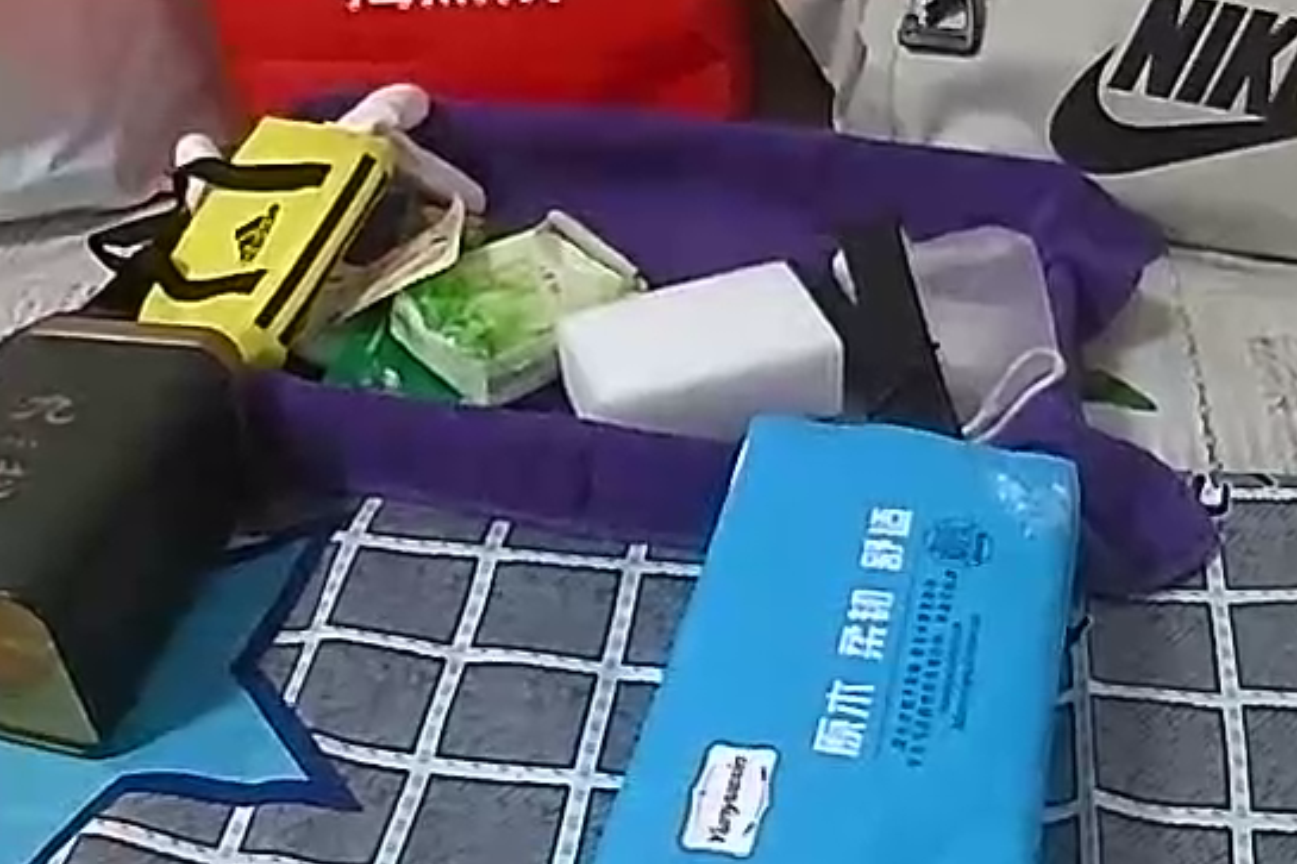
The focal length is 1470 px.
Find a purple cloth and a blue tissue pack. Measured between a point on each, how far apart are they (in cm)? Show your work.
Purple cloth: pixel (698, 196), depth ≈ 57.7 cm
Blue tissue pack: pixel (817, 853), depth ≈ 27.8 cm
Offset across the image ≈ 19.5 cm
Depth offset = 57.7 - 27.8 = 29.9 cm
Straight-line distance = √(offset across the image² + depth offset²) = √(19.5² + 29.9²) = 35.7 cm
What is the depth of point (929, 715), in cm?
30.0
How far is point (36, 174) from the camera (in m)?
0.599
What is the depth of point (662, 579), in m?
0.424
